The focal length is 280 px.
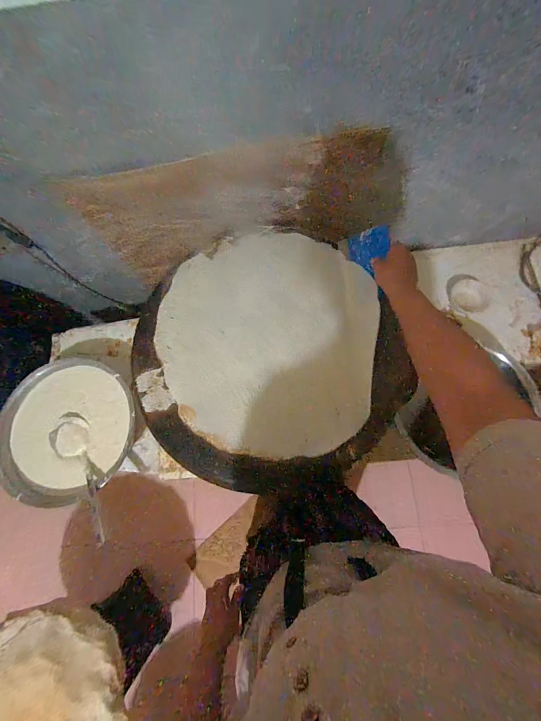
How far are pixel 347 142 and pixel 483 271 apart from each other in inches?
23.87

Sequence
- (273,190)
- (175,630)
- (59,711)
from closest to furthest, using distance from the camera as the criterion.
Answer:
1. (273,190)
2. (59,711)
3. (175,630)

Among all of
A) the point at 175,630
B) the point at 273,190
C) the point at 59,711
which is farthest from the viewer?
the point at 175,630

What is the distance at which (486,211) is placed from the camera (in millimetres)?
800

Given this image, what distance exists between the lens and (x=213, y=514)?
1.280 m

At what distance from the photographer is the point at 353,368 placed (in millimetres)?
509

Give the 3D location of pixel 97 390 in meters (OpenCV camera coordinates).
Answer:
(-0.499, 0.086, 0.806)

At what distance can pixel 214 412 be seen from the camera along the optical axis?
1.742 feet

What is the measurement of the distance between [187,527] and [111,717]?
0.566 m

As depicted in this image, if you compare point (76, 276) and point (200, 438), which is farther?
point (76, 276)

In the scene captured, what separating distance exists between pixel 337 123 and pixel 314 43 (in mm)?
115

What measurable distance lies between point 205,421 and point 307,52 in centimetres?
65.8

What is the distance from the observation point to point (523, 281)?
82.8 centimetres

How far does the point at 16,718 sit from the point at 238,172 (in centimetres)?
142.1

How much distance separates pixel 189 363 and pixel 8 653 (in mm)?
963

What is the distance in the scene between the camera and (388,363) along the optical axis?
1.607 ft

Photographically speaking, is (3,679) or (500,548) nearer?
(500,548)

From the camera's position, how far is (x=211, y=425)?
0.524 meters

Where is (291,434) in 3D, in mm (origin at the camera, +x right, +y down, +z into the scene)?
(38, 138, 520)

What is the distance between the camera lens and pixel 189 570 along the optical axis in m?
1.208

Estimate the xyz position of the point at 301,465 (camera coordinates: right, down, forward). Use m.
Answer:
(0.057, 0.189, 0.507)

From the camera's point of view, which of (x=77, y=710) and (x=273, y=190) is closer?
(x=273, y=190)

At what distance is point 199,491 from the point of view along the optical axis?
1.292 m
